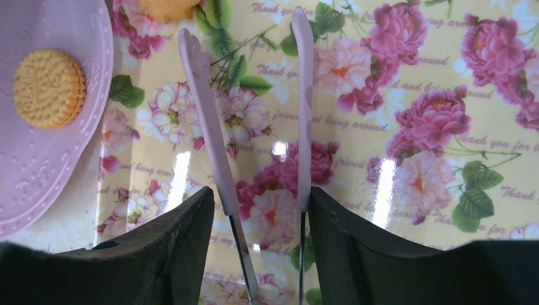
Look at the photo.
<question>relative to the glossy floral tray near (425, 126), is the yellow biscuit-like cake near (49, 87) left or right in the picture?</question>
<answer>left</answer>
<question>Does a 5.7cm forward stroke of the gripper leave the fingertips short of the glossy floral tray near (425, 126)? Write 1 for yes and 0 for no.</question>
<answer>0</answer>
